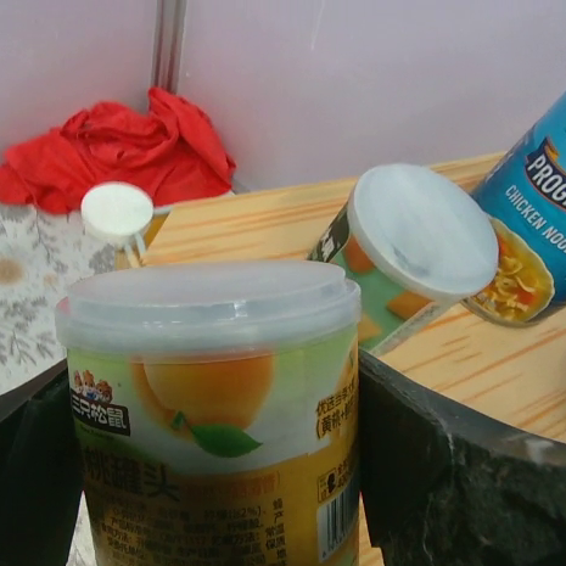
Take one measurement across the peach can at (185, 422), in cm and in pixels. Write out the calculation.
True size: about 6.1 cm
Edge pixels: (76, 422), (356, 422)
Size in pixels = 356 - 76 = 280 px
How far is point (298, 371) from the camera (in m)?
0.092
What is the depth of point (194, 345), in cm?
8.6
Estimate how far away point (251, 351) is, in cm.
8.8
